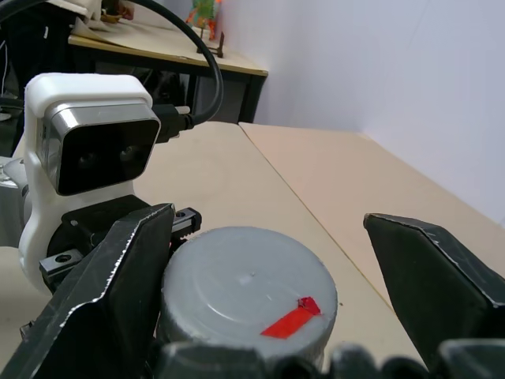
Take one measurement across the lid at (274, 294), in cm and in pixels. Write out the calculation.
Real size ≈ 4.3 cm
Opposite edges: (163, 277), (337, 305)
Size in pixels = √((337 - 163)² + (305 - 277)²) = 176 px
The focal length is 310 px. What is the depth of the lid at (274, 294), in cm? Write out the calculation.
Depth = focal length · real size / size in pixels = 310 · 4.3 / 176 = 7.6 cm
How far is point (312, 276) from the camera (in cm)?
8.2
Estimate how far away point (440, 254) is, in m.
0.068
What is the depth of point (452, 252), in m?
0.067
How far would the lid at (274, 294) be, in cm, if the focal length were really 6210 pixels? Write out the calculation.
Depth = focal length · real size / size in pixels = 6210 · 4.3 / 176 = 151.7 cm
